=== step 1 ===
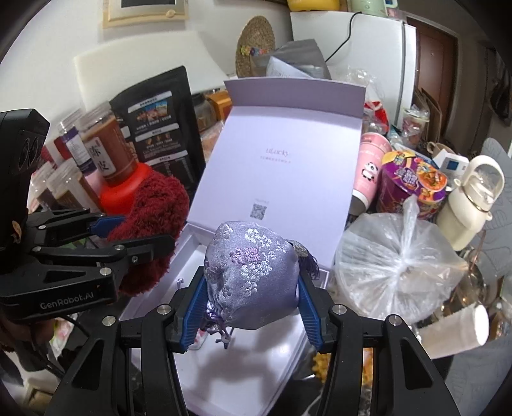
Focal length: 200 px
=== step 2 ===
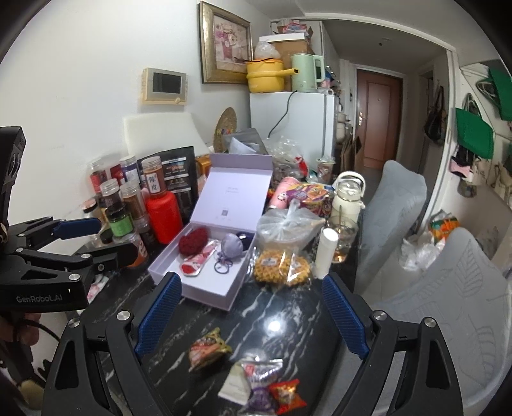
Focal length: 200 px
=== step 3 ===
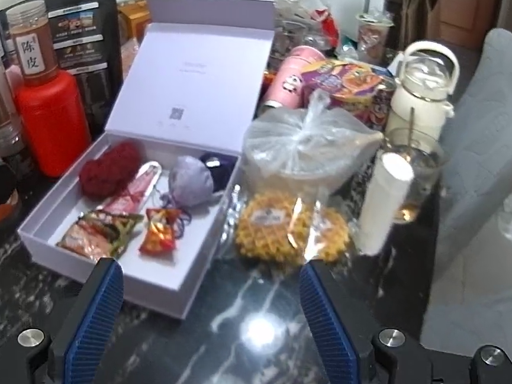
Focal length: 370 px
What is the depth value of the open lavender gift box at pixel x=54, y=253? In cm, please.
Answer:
38.6
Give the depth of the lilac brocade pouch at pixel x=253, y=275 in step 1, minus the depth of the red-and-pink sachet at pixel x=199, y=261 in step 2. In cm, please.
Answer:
-42.6
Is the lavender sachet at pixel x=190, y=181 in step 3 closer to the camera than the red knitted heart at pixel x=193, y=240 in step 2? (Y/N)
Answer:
Y.
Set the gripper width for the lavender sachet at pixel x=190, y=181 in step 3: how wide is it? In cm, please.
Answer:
5.8
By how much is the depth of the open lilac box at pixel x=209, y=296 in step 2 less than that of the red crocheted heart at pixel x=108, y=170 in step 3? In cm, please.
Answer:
9.0
